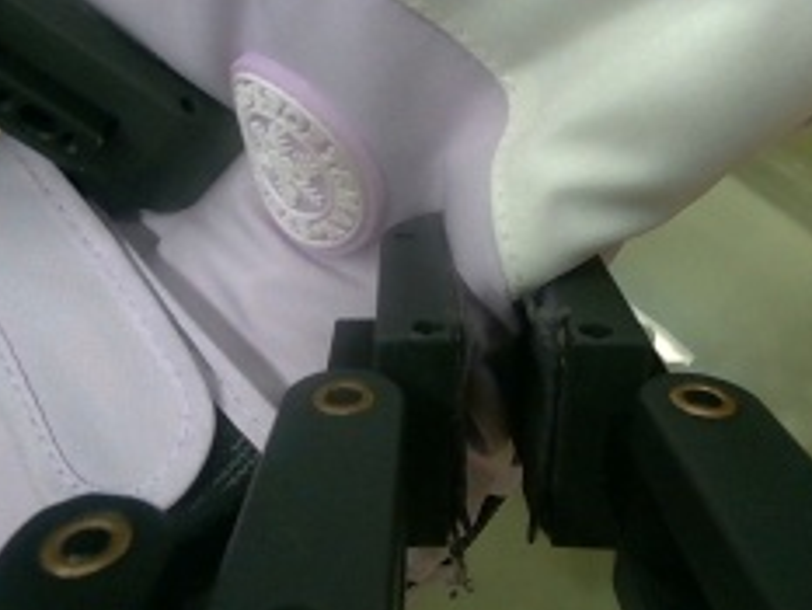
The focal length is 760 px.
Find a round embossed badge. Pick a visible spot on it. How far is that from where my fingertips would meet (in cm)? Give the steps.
Where the fingertips would meet: at (462, 291), depth ≈ 11.2 cm
Round embossed badge: at (315, 169), depth ≈ 9.7 cm
Ahead = object depth - fingertip depth = 9.7 - 11.2 = -1.5 cm
Right of the fingertips ≈ -2.0 cm
Down from the fingertips ≈ -1.6 cm
Straight-line distance = √(ahead² + right² + down²) = √((-1.5)² + (-2.0)² + (-1.6)²) = 3.0 cm
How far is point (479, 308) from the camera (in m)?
0.09
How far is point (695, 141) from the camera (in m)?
0.08
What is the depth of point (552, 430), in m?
0.08
